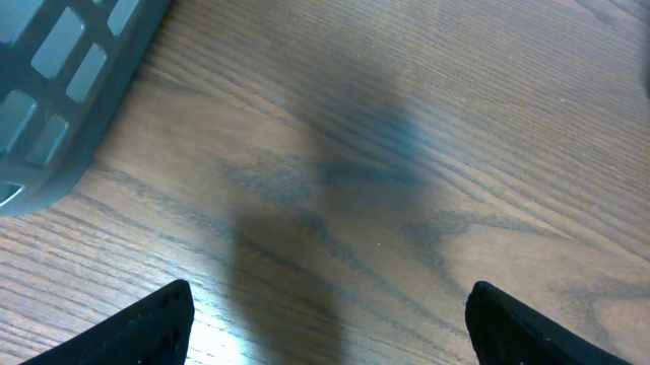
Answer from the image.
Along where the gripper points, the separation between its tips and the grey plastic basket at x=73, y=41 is 7 centimeters.
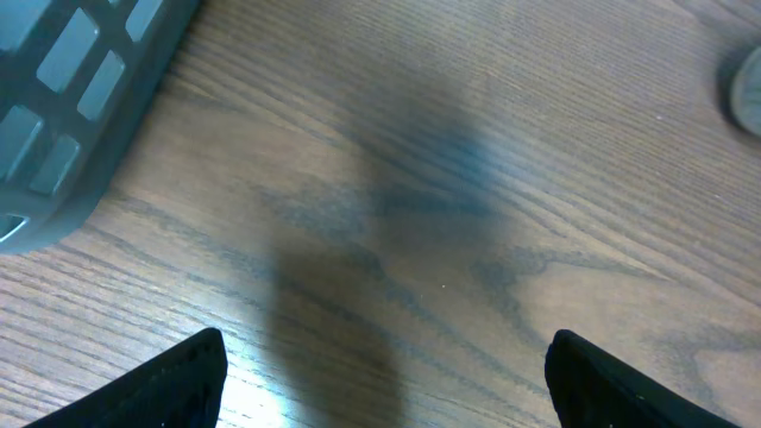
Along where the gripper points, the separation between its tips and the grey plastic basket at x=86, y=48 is 7 centimeters.
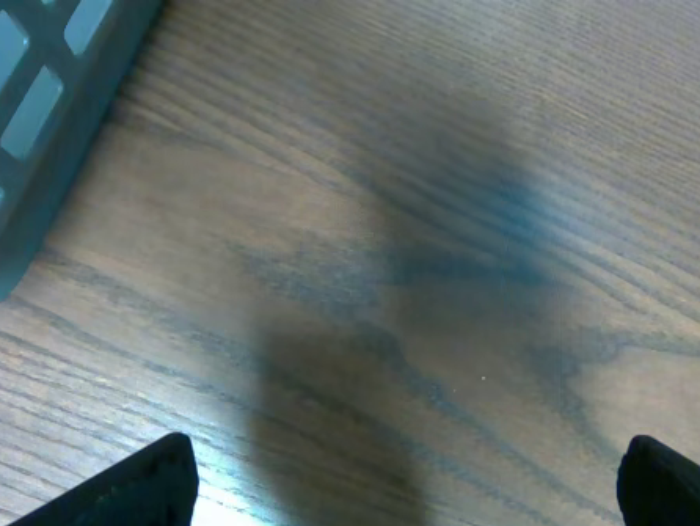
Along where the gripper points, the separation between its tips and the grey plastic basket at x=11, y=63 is 7 centimeters.
